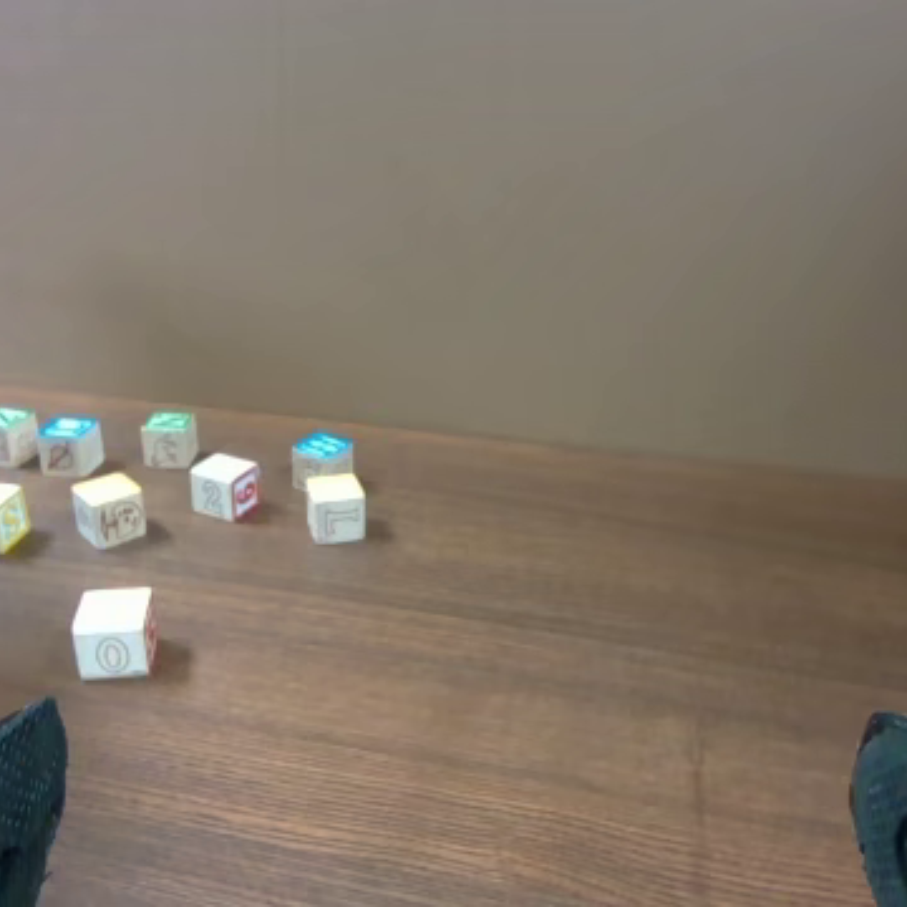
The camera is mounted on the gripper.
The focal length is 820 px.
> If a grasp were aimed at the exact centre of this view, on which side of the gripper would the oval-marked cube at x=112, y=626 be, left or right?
left
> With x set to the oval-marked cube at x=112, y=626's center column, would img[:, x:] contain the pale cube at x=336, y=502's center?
yes
